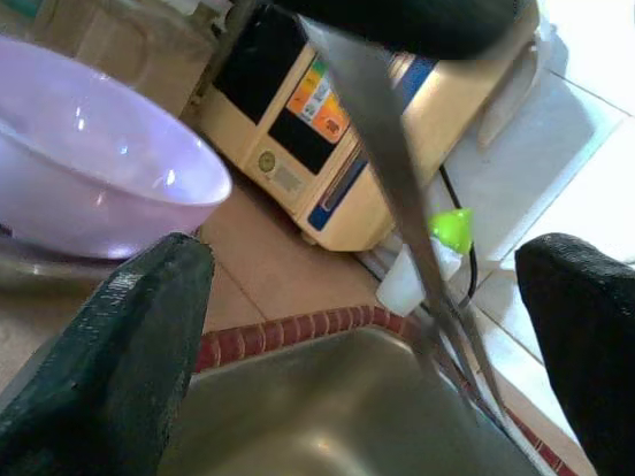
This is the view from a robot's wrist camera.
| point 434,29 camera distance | 5.9 cm |
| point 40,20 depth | 38.7 cm |
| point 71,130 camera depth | 26.7 cm |
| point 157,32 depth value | 36.3 cm |
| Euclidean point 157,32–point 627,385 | 39.0 cm |
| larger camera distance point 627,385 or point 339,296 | point 339,296 |
